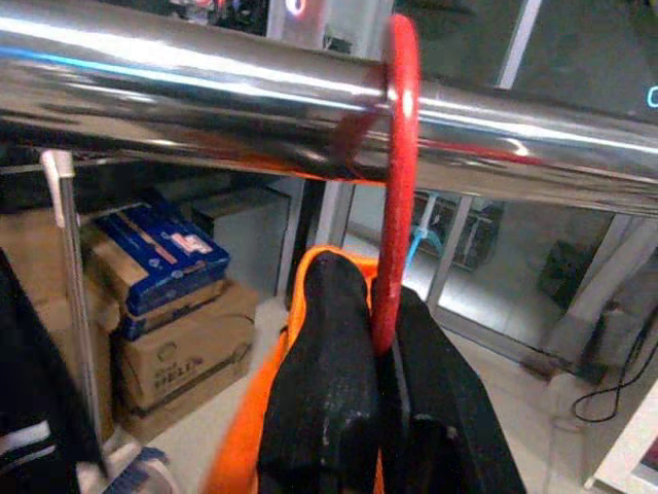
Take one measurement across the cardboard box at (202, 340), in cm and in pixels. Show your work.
True span ≈ 34.2 cm
Edge pixels: (117, 384), (254, 314)
Apparent span = √((254 - 117)² + (384 - 314)²) = 154 px
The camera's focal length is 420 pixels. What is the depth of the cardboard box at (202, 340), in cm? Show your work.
Distance = focal length × true span / apparent span = 420 × 34.2 / 154 = 93.3 cm
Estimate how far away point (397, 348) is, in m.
0.070
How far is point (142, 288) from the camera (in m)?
0.821
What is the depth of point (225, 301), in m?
1.017
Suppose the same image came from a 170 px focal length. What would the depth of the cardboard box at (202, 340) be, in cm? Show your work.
Distance = focal length × true span / apparent span = 170 × 34.2 / 154 = 37.8 cm
